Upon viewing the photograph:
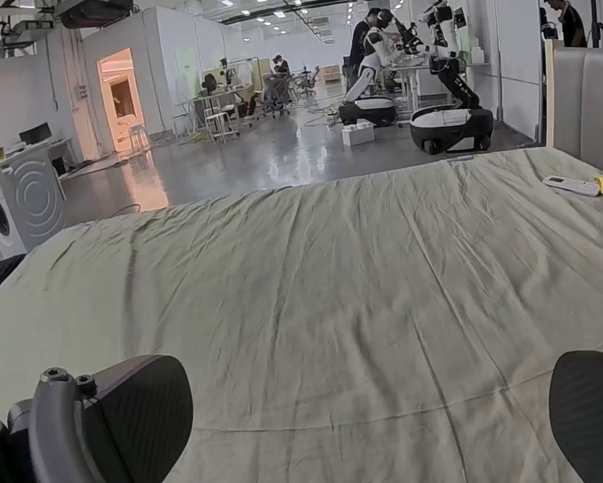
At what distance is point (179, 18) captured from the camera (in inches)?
241.32

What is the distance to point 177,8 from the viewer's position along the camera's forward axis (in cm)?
611.4

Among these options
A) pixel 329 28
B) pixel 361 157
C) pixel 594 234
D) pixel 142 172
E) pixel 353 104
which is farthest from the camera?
pixel 329 28

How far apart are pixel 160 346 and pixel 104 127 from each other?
309.28 inches

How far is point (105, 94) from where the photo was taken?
6232 mm

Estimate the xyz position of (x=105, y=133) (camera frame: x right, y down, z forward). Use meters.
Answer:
(-4.642, -2.267, 6.504)

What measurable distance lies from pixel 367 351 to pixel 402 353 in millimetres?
46

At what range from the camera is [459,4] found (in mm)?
2726

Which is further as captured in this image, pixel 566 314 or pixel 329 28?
pixel 329 28

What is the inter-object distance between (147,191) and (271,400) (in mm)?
3847

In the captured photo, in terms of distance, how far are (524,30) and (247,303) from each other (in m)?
2.942

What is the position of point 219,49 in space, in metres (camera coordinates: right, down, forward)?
(-2.105, -4.311, 6.582)

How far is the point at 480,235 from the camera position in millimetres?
555

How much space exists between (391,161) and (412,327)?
2428 millimetres

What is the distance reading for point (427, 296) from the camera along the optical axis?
460mm

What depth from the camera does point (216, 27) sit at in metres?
6.446

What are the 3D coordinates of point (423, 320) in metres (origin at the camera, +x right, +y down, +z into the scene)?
(0.166, 0.114, 0.425)

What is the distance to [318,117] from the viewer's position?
5.155 m

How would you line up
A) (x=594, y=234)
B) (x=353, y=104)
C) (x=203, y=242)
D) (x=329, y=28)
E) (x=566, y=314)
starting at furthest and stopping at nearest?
(x=329, y=28) → (x=353, y=104) → (x=203, y=242) → (x=594, y=234) → (x=566, y=314)

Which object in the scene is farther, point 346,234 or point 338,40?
point 338,40

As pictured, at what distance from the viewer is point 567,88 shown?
2.229ft

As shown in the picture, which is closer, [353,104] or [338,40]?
[353,104]

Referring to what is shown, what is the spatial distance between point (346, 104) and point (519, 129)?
211.2 centimetres
